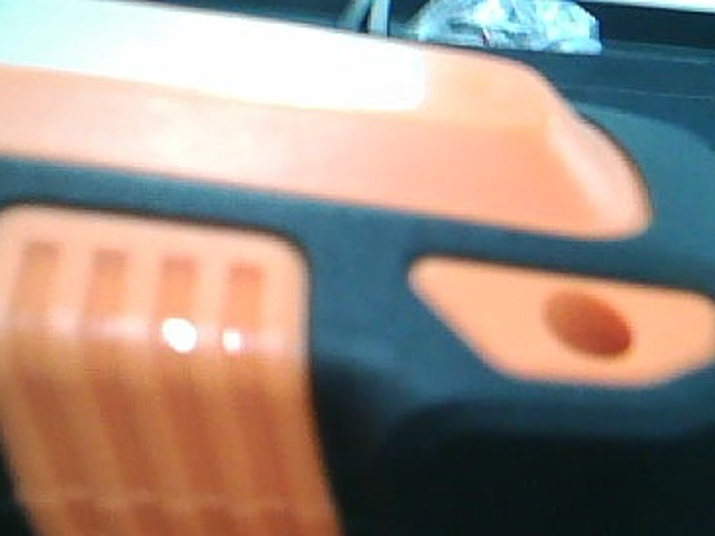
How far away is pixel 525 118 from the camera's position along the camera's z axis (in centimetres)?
7.9

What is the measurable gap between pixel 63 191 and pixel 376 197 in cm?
2.0

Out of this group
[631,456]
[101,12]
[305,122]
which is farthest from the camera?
[101,12]

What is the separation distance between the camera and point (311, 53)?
0.301 ft

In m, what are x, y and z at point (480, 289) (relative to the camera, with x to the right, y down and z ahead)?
(0.008, 0.001, 0.061)

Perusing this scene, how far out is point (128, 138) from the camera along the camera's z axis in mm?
69

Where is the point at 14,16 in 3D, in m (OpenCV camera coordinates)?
(-0.033, -0.024, 0.093)

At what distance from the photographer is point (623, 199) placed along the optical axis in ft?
0.229

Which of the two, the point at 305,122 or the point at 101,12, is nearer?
the point at 305,122

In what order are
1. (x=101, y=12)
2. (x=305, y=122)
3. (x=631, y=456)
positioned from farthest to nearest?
(x=101, y=12)
(x=305, y=122)
(x=631, y=456)

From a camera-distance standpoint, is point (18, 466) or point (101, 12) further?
point (101, 12)

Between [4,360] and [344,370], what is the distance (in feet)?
0.062

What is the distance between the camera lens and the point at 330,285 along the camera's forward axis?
60 millimetres

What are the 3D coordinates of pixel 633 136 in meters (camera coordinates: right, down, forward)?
(0.023, -0.011, 0.081)

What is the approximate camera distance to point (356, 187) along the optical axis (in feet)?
0.219

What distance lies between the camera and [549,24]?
4.835 ft

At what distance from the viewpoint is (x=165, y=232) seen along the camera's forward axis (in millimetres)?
61

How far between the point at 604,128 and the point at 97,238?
43mm

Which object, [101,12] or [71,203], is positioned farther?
[101,12]

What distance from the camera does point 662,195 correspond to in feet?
0.234

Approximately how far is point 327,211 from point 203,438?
17mm

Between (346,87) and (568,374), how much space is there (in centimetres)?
3.7

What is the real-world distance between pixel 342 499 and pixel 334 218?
0.058 feet
